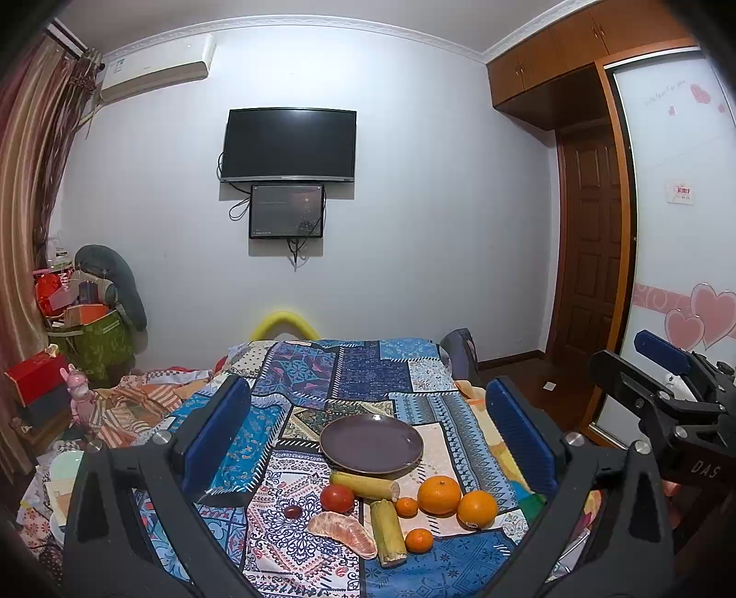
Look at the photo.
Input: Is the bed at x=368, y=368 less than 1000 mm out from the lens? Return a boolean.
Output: true
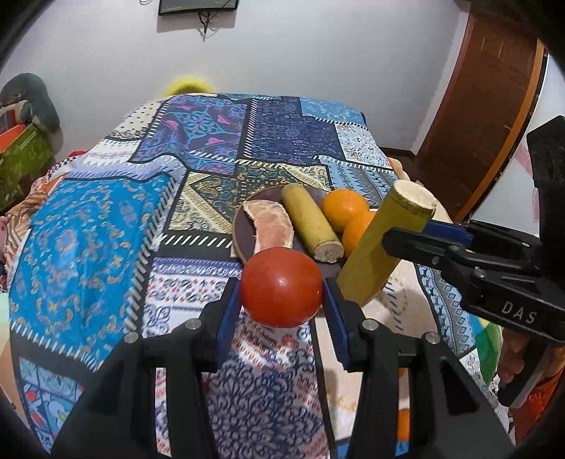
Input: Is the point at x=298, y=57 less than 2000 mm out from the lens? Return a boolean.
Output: true
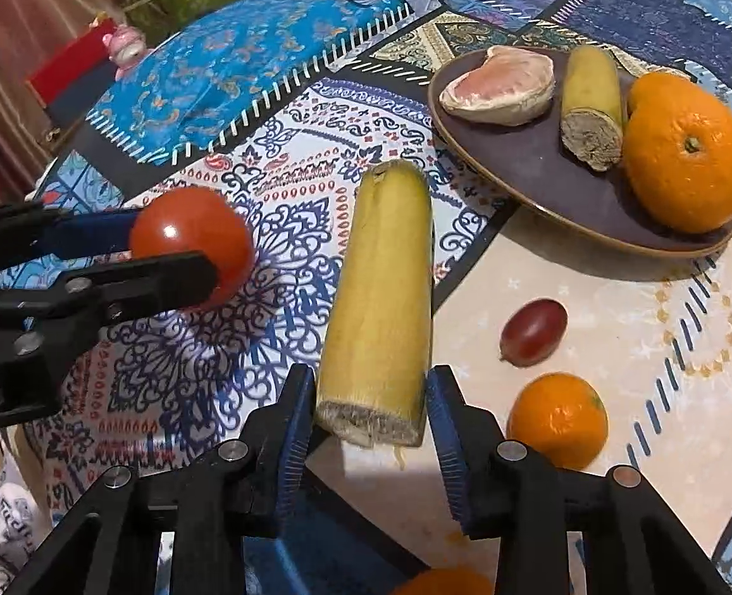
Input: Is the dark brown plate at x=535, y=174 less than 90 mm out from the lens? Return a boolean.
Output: false
